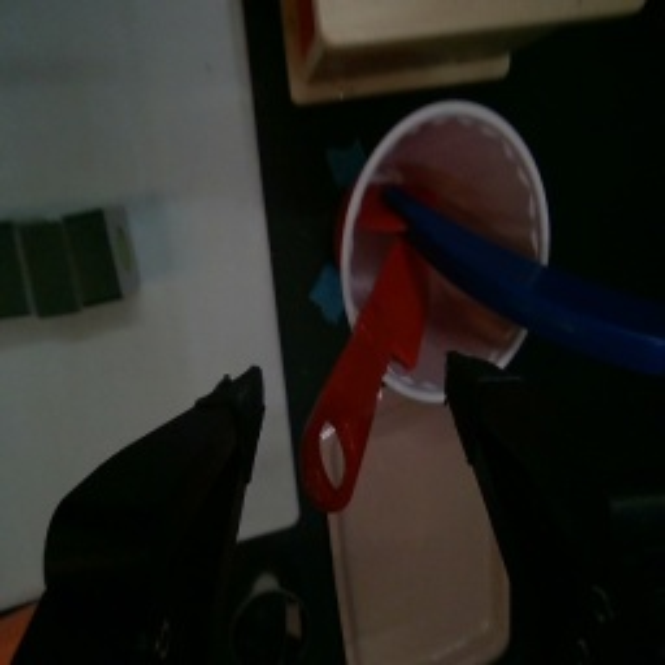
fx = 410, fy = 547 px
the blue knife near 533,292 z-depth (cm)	19.1
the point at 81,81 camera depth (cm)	23.9
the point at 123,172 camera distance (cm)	25.1
